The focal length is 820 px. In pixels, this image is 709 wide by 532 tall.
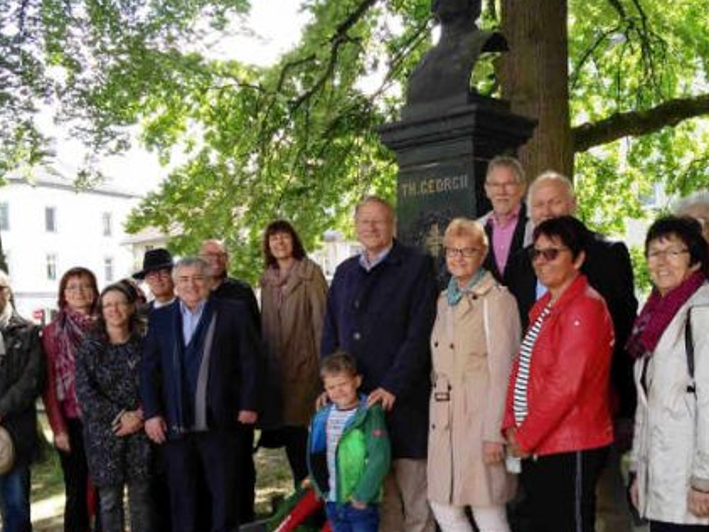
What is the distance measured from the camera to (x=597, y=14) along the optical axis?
1235cm

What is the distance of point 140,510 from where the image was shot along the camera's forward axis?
17.4 feet

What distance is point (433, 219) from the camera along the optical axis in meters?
5.24

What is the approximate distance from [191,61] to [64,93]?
2228mm

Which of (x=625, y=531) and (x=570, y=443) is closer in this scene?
(x=570, y=443)

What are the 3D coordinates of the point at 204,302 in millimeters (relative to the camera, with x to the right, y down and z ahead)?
(-948, 234, 5276)

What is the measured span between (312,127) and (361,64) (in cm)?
101

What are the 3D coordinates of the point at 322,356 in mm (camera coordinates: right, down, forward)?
(-179, 512, 4649)

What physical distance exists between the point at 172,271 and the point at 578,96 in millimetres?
9481

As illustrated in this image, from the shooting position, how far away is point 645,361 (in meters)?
3.16

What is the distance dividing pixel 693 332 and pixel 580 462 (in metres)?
0.75

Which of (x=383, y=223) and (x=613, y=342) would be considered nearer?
(x=613, y=342)

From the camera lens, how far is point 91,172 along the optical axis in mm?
13288

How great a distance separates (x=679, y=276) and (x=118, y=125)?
11.0m

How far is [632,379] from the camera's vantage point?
3734mm

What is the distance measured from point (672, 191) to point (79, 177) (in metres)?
9.30

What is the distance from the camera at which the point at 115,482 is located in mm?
5284

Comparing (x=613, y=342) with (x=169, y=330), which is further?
(x=169, y=330)

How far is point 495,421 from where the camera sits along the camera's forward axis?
3.86 meters

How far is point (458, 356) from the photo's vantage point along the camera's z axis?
13.2 feet

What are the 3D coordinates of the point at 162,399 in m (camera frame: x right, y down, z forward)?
(-1.22, 0.85, 5.25)

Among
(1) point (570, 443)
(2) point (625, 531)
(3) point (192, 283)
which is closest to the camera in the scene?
(1) point (570, 443)

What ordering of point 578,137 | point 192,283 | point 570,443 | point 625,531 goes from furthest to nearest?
point 578,137 → point 192,283 → point 625,531 → point 570,443
